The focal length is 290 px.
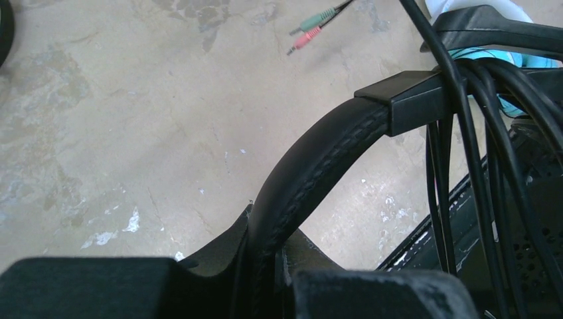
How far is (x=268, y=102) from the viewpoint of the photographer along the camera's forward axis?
379mm

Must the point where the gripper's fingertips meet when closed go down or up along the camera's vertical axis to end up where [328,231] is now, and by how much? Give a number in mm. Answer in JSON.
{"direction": "down", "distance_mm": 65}

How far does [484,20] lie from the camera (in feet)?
0.27

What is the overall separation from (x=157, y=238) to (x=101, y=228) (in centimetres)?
6.4

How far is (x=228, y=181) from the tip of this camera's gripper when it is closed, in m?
0.22

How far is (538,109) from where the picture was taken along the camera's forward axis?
0.08 meters

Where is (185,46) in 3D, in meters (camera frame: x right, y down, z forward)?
(-0.131, -0.151, 0.371)

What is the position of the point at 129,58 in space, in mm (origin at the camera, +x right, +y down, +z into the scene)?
(-199, -132, 359)

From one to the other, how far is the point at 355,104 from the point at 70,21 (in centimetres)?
42.6

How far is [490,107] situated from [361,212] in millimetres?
313

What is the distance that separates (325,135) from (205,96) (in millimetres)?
317

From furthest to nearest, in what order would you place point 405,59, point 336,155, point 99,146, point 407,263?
point 405,59 > point 407,263 > point 99,146 > point 336,155

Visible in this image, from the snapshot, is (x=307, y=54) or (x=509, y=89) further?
(x=307, y=54)

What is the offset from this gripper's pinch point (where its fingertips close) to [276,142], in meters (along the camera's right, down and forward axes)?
(-0.004, -0.051, 0.227)

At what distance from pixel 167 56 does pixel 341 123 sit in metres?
0.35

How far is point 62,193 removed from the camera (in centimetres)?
33.0

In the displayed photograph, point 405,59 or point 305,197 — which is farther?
point 405,59

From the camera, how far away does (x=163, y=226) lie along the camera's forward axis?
13.48 inches

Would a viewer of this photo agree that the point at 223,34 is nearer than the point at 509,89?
No

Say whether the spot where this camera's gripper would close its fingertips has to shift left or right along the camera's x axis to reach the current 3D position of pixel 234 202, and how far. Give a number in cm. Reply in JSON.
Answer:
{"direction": "left", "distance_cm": 5.6}

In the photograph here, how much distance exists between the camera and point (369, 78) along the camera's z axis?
40.5cm

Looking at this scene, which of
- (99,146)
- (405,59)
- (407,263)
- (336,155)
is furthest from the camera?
(405,59)

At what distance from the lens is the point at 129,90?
0.35 m

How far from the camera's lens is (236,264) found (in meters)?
0.08

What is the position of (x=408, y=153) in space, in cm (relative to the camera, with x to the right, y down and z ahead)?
(17.3, -1.3, 40.1)

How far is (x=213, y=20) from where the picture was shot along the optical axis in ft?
1.25

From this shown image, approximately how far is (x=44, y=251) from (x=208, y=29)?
0.33 m
